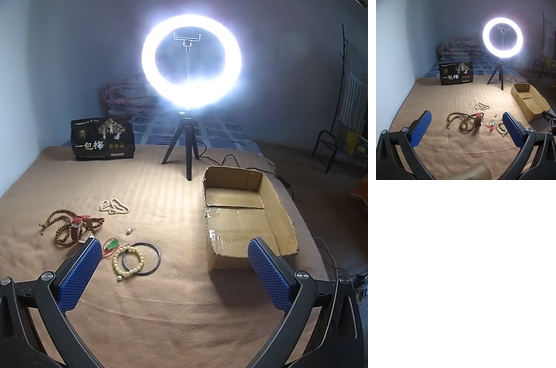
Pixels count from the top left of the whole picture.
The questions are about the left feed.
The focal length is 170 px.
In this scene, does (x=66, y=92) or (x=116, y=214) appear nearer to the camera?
(x=116, y=214)

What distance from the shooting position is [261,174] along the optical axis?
444 mm

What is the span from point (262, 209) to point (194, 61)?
423 mm

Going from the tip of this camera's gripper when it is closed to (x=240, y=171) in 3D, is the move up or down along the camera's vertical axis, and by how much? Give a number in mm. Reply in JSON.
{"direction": "up", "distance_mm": 73}

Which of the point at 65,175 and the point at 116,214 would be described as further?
the point at 65,175

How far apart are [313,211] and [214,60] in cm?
106.6

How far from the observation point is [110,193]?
0.43 meters

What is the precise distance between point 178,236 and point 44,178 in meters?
0.51

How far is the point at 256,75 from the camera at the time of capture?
1.41m

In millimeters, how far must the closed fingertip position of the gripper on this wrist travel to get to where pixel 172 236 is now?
223

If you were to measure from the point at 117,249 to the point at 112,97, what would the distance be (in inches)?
44.96

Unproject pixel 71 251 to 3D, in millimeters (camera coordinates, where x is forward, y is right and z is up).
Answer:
(279, -226, -136)

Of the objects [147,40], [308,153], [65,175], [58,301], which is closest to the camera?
[58,301]

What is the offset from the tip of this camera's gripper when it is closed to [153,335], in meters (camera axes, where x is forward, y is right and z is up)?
(0.053, -0.036, -0.183)

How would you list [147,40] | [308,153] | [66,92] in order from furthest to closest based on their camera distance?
[308,153], [66,92], [147,40]

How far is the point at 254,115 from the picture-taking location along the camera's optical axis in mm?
1660

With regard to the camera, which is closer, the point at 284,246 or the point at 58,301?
the point at 58,301

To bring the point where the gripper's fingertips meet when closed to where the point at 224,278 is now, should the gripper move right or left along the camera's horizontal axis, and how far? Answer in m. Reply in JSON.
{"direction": "right", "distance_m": 0.078}

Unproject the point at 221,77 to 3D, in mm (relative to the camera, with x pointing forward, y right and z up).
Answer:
(382, 101, 276)

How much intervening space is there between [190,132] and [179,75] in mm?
169

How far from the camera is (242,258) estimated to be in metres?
0.23

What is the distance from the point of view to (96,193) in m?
0.43

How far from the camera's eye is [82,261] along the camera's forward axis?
0.249ft

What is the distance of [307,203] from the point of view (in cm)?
97.5

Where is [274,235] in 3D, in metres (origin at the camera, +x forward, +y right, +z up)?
(0.338, 0.203, -0.113)

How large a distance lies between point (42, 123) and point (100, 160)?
393 millimetres

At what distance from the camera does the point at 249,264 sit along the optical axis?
0.819 ft
